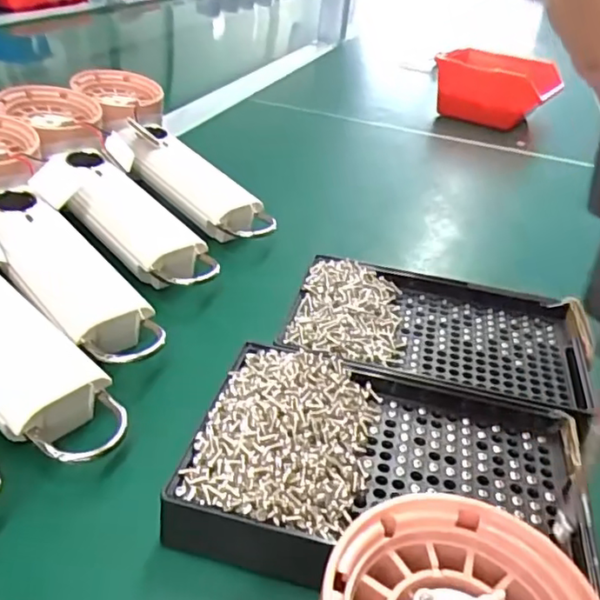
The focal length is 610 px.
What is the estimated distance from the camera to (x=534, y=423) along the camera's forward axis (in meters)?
0.24

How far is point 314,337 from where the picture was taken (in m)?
0.27

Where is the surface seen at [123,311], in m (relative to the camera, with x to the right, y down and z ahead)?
(-0.077, 0.005, 0.265)

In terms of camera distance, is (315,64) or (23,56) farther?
(23,56)

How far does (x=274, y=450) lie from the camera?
204 mm

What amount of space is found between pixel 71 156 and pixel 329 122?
0.33 m

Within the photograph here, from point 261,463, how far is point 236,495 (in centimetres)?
1.3

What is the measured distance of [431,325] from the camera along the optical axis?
297 millimetres

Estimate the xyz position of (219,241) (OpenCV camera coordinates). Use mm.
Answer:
(-50, -36, 376)

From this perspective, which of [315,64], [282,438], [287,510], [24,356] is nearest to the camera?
[287,510]

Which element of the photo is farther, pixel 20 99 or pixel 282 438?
pixel 20 99

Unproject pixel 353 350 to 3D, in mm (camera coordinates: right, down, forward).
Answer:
(23, 22, 265)

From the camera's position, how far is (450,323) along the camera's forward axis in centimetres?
30.2

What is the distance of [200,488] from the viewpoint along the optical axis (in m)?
0.19

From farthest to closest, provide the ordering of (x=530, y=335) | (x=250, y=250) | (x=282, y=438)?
(x=250, y=250)
(x=530, y=335)
(x=282, y=438)

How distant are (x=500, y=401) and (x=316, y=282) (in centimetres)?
10.6

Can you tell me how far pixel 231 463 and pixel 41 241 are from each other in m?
0.16

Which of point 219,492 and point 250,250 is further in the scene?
point 250,250

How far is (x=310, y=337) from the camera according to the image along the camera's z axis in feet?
0.87

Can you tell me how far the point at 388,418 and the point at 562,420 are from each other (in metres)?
0.07

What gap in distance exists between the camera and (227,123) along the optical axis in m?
0.61

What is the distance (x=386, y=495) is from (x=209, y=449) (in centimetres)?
6.3

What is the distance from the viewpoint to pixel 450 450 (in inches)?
9.06
